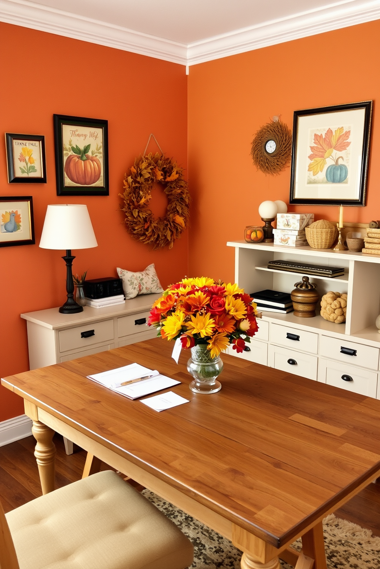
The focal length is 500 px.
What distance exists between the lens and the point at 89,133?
141 inches

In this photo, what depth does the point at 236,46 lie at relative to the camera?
3.75 m

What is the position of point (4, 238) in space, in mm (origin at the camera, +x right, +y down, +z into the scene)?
(-1188, -294, 3209)

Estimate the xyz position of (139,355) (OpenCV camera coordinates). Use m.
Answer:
(-0.24, 0.33, 2.37)

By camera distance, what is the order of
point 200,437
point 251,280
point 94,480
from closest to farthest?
point 200,437
point 94,480
point 251,280

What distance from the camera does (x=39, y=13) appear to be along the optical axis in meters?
3.17

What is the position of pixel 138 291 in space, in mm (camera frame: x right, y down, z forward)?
(-394, 57, 3852)

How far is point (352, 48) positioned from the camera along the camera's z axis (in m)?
3.17

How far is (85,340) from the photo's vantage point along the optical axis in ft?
10.8

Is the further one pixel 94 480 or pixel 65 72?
pixel 65 72

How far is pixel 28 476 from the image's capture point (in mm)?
2912

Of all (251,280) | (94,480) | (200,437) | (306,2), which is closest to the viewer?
(200,437)

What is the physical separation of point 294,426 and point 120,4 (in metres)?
2.77

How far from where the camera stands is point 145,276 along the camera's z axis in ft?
12.8

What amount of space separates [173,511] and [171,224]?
2.27m

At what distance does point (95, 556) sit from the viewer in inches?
60.1

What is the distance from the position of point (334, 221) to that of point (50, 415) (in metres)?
2.31

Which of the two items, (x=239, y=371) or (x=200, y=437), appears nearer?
(x=200, y=437)

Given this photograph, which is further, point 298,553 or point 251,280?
point 251,280

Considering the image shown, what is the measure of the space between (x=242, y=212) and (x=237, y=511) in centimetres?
296

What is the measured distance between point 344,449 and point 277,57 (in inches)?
116

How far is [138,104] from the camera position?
3887mm

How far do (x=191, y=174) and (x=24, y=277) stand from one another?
5.68ft
